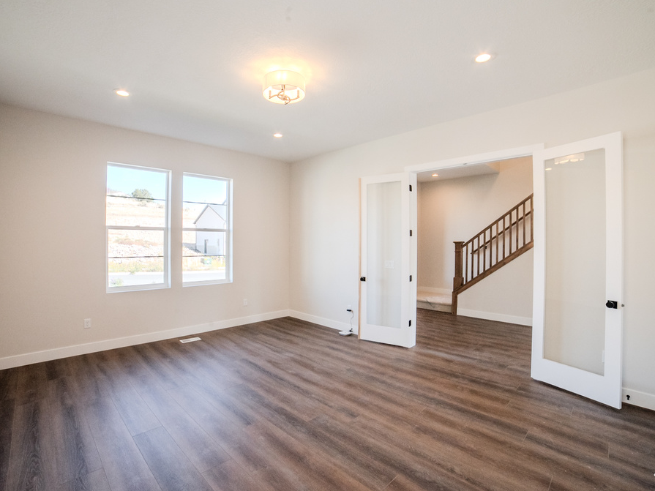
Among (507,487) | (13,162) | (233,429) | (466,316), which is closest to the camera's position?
(507,487)

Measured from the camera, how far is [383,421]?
8.63 ft

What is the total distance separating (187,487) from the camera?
1.85 m

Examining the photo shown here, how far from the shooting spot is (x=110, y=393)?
9.80ft

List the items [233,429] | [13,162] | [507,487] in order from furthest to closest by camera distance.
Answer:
[13,162]
[233,429]
[507,487]

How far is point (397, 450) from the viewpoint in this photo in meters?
2.26

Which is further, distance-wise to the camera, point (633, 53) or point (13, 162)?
point (13, 162)

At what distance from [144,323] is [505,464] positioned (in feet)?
14.6

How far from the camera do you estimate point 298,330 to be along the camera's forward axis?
535cm

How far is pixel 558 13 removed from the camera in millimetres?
2252

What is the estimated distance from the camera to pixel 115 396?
292 cm

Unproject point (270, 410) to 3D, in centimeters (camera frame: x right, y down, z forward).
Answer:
(-49, 140, 277)

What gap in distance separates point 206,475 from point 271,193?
4.78m

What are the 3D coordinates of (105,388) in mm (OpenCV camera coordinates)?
(-2159, 1391, 3073)

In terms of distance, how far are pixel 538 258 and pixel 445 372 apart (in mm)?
1557

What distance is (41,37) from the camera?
7.81 ft

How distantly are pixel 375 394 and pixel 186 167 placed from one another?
4148 millimetres

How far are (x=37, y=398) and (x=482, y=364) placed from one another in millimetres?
4579

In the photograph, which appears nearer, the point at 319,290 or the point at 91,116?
the point at 91,116

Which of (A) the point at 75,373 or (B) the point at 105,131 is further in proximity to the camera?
(B) the point at 105,131

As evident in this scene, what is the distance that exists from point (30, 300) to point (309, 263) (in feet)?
12.9

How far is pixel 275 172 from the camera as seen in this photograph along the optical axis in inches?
243

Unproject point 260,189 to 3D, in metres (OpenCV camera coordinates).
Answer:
(-1.23, -1.01, 5.92)
